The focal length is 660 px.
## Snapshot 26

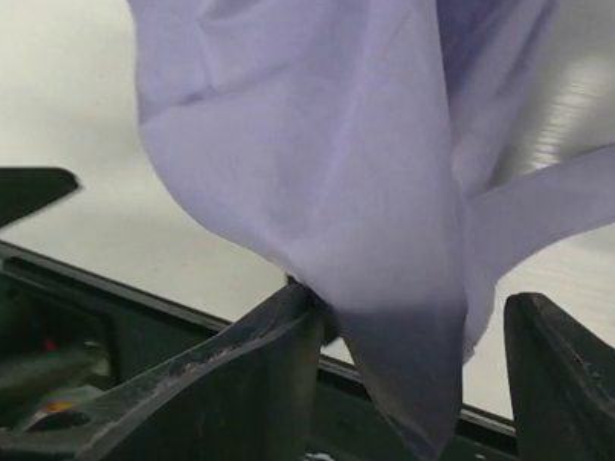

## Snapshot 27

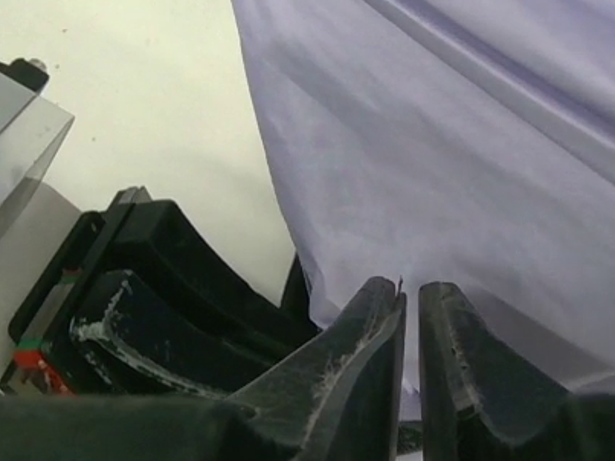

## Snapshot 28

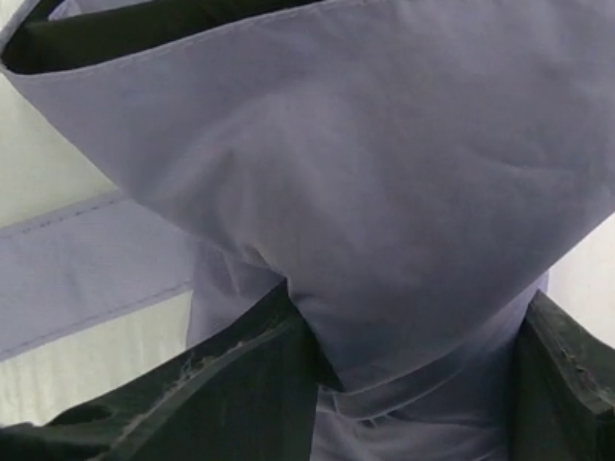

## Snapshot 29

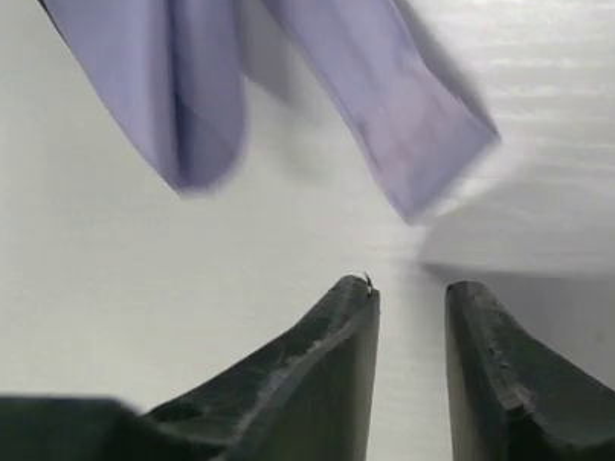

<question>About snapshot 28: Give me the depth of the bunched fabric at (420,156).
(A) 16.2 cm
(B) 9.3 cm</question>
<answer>(B) 9.3 cm</answer>
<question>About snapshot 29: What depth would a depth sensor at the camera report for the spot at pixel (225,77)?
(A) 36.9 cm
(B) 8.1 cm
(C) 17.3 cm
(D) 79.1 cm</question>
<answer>(C) 17.3 cm</answer>
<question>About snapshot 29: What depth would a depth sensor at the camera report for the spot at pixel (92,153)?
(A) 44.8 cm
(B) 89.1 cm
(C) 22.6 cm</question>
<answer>(C) 22.6 cm</answer>
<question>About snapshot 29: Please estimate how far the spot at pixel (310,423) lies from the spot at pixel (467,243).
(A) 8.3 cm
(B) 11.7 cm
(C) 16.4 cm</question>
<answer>(A) 8.3 cm</answer>
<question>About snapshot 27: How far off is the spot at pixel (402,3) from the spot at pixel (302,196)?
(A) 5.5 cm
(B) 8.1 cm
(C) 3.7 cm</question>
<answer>(A) 5.5 cm</answer>
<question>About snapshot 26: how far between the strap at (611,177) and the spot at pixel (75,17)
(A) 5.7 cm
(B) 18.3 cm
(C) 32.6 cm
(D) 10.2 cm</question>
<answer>(C) 32.6 cm</answer>
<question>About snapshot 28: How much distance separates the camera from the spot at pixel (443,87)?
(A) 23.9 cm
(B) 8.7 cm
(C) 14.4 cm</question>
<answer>(B) 8.7 cm</answer>
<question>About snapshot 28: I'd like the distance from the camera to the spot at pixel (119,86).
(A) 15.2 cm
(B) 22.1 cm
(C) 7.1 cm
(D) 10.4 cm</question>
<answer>(D) 10.4 cm</answer>
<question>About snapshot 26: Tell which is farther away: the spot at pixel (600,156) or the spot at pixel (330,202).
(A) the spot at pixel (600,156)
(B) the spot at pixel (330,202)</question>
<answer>(A) the spot at pixel (600,156)</answer>
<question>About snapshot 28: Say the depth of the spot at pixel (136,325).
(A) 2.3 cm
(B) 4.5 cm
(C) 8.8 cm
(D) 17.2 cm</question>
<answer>(D) 17.2 cm</answer>
